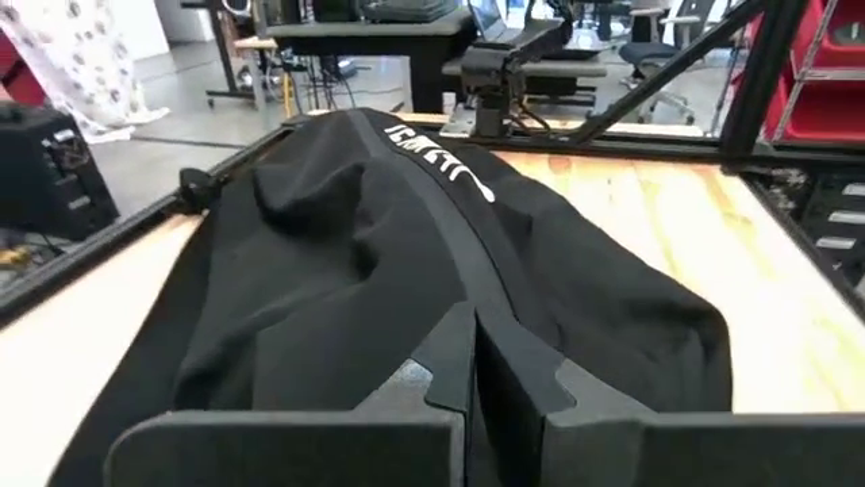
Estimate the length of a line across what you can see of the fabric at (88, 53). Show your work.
Actual size: about 69.6 cm
Edges: (41, 84), (120, 34)
Size in the image = sqrt((120 - 41)^2 + (84 - 34)^2) = 93 px
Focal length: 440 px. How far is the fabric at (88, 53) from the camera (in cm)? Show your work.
Distance = focal length * actual size / size in the image = 440 * 69.6 / 93 = 329.3 cm
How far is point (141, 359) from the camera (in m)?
0.346
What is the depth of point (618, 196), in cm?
58.4
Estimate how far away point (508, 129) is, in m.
0.752
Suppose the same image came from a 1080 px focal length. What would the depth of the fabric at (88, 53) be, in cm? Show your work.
Distance = focal length * actual size / size in the image = 1080 * 69.6 / 93 = 808.3 cm
